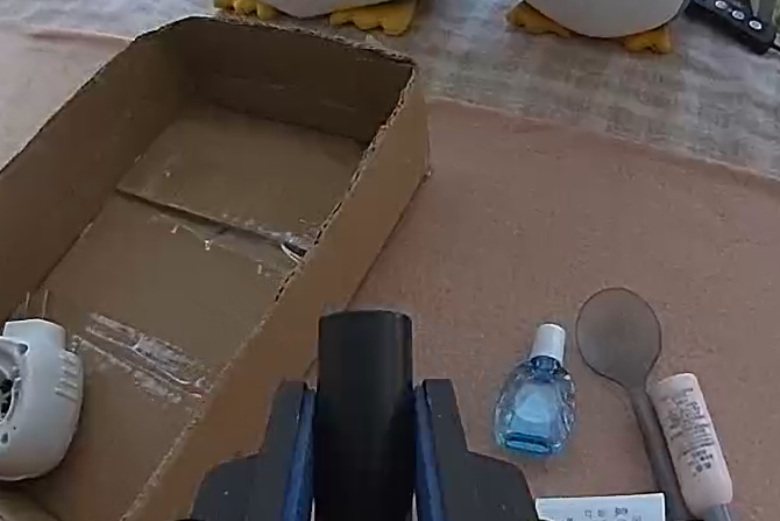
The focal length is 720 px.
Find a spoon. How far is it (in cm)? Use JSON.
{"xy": [621, 335], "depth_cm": 28.0}
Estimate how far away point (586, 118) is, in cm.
38.0
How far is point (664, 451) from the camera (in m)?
0.24
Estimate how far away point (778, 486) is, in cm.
23.3
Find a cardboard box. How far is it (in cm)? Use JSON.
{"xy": [219, 188], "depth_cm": 37.4}
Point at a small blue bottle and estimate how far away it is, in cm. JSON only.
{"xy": [536, 408], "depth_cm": 26.0}
